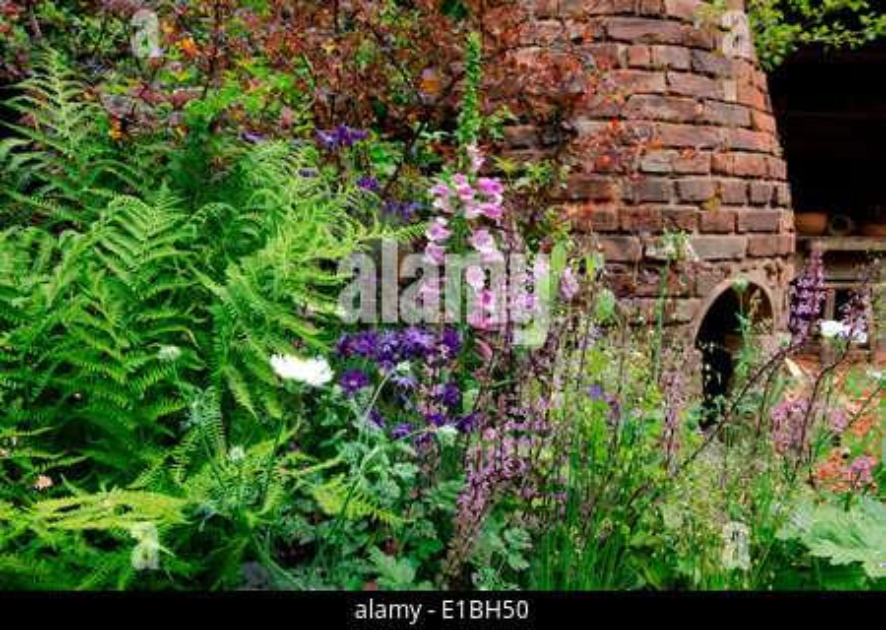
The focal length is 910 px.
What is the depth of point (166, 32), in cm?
176.7
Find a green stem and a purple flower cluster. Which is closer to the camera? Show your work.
Green stem: pixel (660, 321), depth ≈ 167.0 cm
Purple flower cluster: pixel (410, 382), depth ≈ 137.5 cm
Compare the depths: 137.5 < 167.0
Closer to the camera: purple flower cluster
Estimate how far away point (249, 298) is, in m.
1.294
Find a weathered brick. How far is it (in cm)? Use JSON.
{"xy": [644, 30], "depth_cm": 259.1}
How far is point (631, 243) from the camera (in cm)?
253.2
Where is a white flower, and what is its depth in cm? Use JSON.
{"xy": [302, 369], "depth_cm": 112.8}
